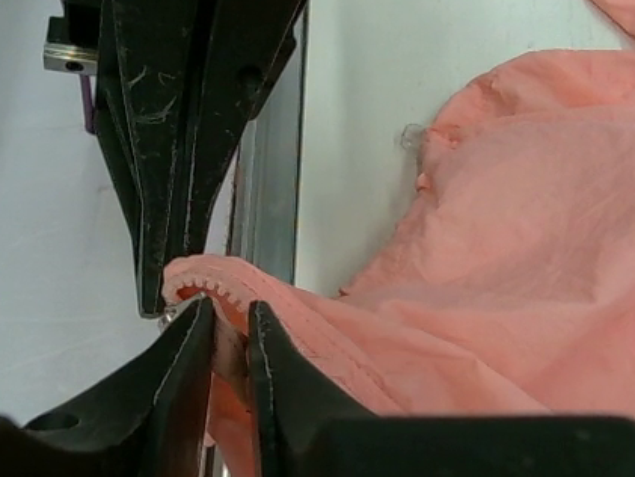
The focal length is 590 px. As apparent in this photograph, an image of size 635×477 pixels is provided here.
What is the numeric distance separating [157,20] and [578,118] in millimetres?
208

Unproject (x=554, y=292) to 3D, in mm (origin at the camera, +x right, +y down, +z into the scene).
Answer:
(93, 21, 244)

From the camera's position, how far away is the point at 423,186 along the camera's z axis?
321 millimetres

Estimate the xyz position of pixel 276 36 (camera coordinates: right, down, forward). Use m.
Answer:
(-0.011, -0.053, 0.156)

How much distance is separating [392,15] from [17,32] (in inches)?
12.81

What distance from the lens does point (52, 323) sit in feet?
1.183

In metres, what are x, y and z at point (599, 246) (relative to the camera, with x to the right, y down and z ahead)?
(0.109, 0.003, 0.240)

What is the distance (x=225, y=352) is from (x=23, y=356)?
0.274 metres

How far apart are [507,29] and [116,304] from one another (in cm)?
28.5

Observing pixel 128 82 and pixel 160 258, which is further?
pixel 160 258

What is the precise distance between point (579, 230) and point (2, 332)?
1.118ft

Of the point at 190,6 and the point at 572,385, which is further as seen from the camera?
the point at 572,385

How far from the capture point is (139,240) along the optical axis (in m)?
0.189

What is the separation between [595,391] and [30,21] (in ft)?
1.638

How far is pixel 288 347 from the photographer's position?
10.8cm

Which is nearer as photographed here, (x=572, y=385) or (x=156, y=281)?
(x=156, y=281)

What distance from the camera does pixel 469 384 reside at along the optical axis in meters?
0.186

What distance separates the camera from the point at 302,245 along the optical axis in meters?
0.337

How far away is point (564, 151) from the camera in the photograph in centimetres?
27.3

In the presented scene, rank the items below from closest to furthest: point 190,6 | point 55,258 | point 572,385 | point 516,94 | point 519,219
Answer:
point 190,6 → point 572,385 → point 519,219 → point 516,94 → point 55,258

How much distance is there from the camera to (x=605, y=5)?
0.342 metres

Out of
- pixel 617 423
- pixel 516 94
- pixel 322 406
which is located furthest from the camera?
pixel 516 94

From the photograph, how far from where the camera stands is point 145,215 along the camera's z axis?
0.561 feet
